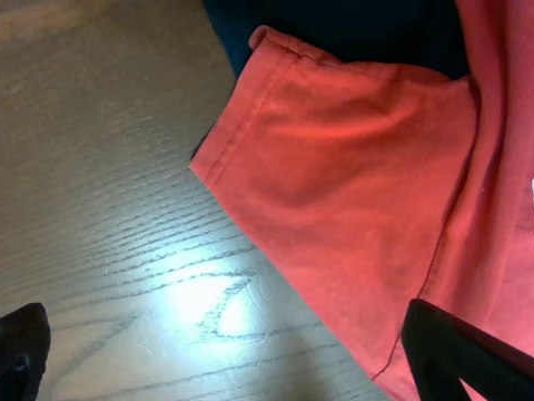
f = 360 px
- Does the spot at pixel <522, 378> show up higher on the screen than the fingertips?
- no
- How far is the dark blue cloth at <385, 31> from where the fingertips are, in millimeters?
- 181 millimeters
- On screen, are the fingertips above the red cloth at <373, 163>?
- no
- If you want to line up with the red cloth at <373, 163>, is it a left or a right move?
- right
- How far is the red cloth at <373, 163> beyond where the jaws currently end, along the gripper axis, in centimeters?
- 10.6 centimeters
